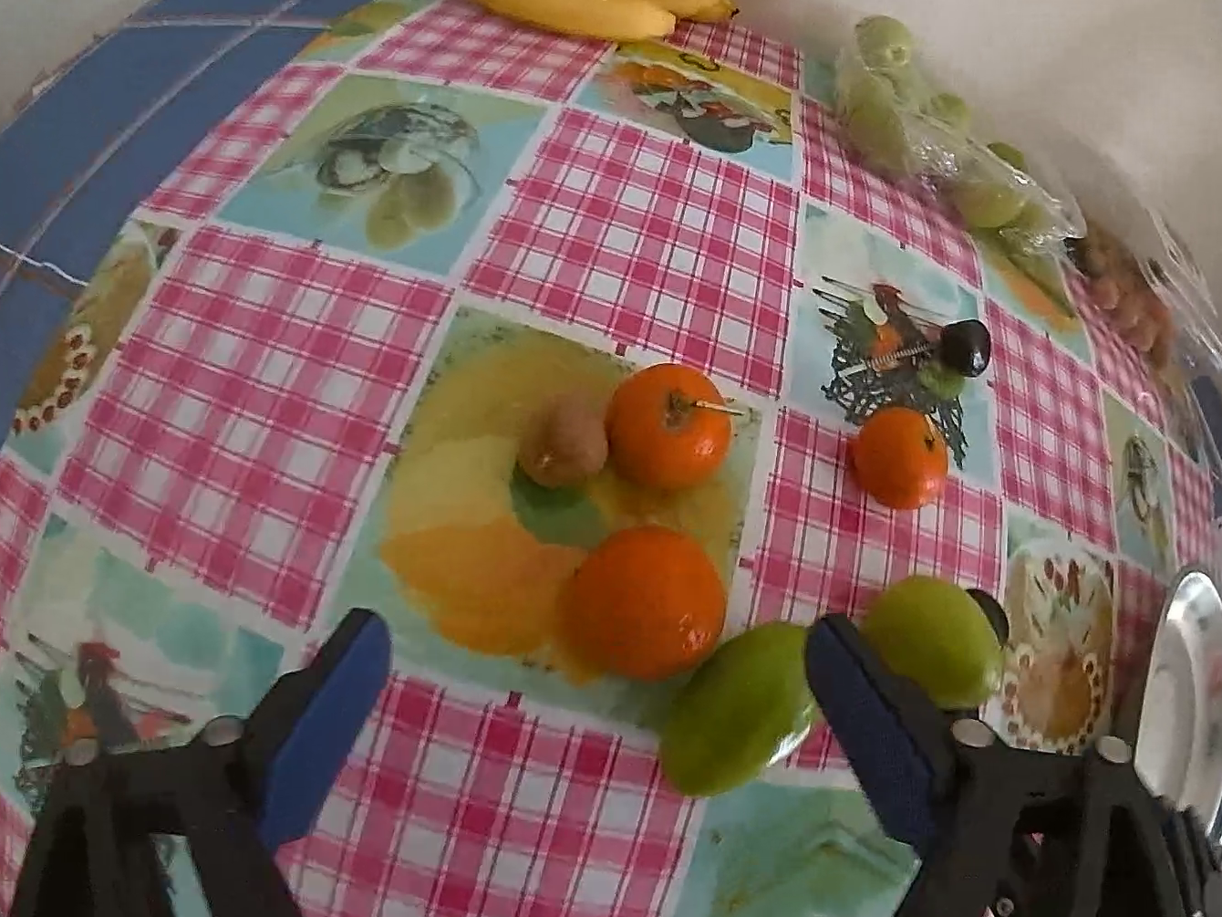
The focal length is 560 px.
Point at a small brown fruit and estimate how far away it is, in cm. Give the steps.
Pixel: (562, 450)
Opposite edges: (563, 395), (563, 486)
Apparent size = 486 − 395 = 91 px
True size ≈ 2.6 cm
Depth = focal length × true size / apparent size = 560 × 2.6 / 91 = 16.0 cm
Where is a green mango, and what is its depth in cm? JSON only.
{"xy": [744, 709], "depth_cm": 12.8}
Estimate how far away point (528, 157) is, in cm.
22.2
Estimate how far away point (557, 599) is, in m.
0.161
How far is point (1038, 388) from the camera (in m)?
0.242
